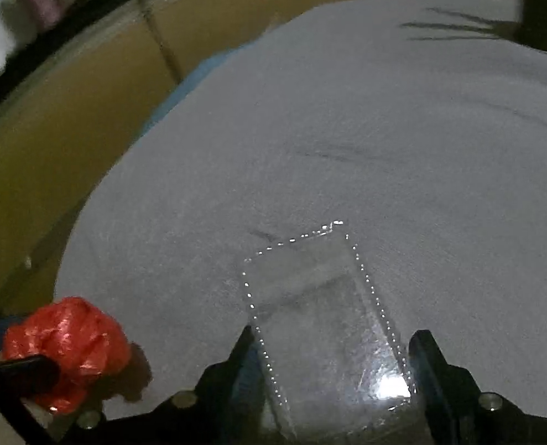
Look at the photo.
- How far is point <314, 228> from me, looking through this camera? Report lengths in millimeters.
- 196 mm
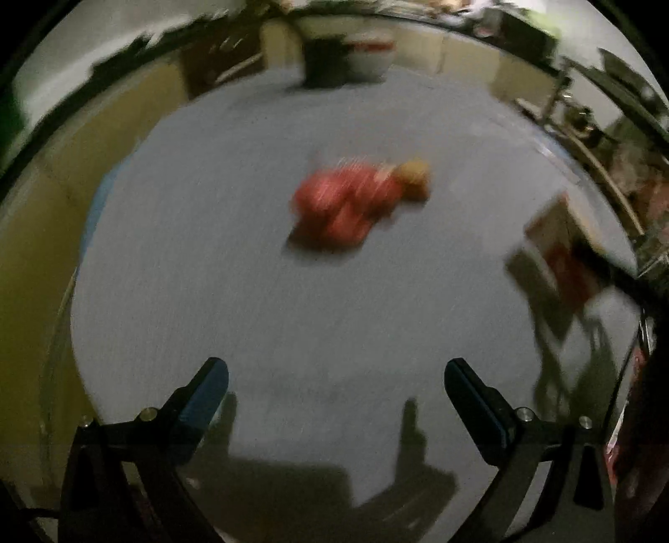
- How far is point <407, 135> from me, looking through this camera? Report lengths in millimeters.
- 281 mm
